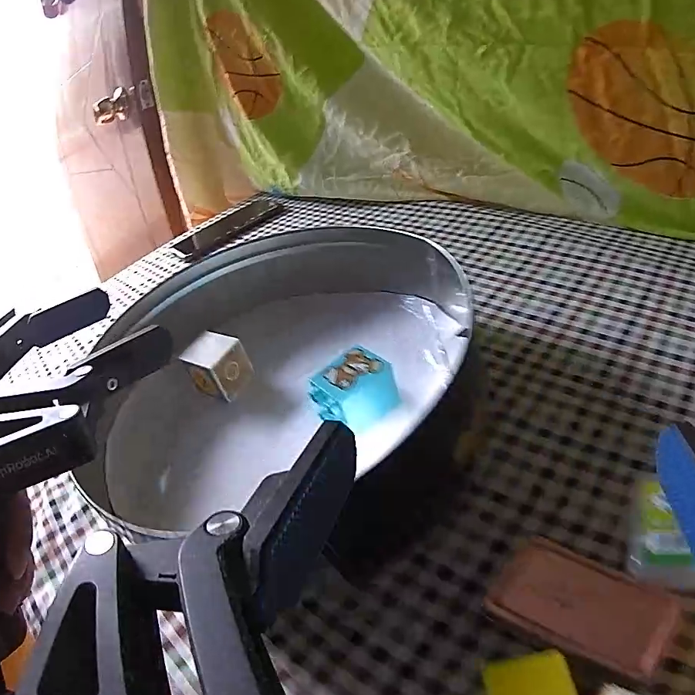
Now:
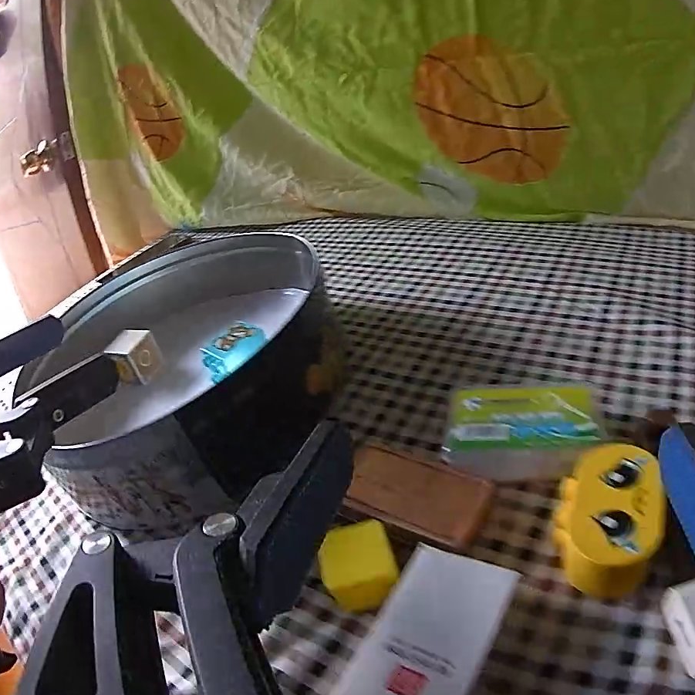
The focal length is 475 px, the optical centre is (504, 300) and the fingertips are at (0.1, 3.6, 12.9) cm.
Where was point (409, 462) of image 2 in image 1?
[583, 567]
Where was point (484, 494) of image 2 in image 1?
[670, 613]
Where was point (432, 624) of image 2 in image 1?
out of view
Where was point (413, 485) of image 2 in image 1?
[590, 599]
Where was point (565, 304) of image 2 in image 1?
out of view
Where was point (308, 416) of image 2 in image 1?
[450, 487]
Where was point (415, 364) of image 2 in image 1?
[572, 420]
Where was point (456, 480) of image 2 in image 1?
[635, 591]
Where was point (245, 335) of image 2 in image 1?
[367, 369]
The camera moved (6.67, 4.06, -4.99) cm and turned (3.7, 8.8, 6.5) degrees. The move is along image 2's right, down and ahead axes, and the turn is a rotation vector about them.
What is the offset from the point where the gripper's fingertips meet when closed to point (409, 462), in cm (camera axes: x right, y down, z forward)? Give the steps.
Same point in image 1: (583, 567)
Lens distortion: too large to triangulate
Estimated depth ≈ 21.8 cm
Right of the camera ≈ -4.6 cm
Down from the camera ≈ 7.8 cm
Offset = (right, down, depth) − fingertips = (-4.6, 7.8, 21.8) − (0.1, 3.6, 12.9) = (-4.7, 4.2, 8.9) cm
If I closed now, would that point be between the fingertips? no
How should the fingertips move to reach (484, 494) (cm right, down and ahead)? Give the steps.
Same point in image 1: (670, 613)
Lens distortion: too large to triangulate
Estimated depth ≈ 20.0 cm
Right of the camera ≈ -0.9 cm
Down from the camera ≈ 8.7 cm
Offset = (right, down, depth) − fingertips = (-0.9, 8.7, 20.0) − (0.1, 3.6, 12.9) = (-1.0, 5.1, 7.1) cm
If I closed now, would that point be between the fingertips? no
